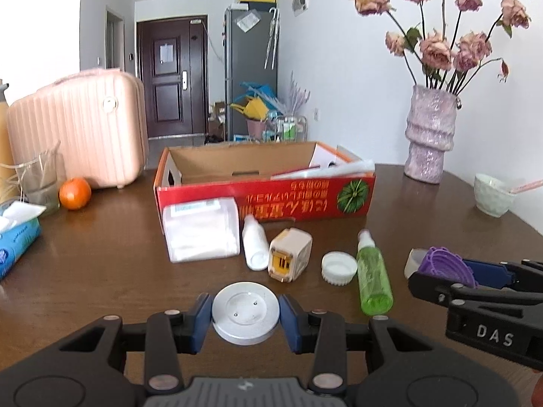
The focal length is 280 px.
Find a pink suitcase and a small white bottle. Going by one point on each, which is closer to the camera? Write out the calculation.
Pink suitcase: at (79, 127), depth ≈ 43.9 cm
Small white bottle: at (254, 245), depth ≈ 30.9 cm
Comparison: 30.9 < 43.9
Answer: small white bottle
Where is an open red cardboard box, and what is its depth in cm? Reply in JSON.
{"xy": [267, 203], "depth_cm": 38.2}
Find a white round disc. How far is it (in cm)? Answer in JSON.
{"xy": [245, 312], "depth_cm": 14.4}
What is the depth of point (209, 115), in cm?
435.6
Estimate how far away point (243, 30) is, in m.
2.395
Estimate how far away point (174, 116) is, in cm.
433.0
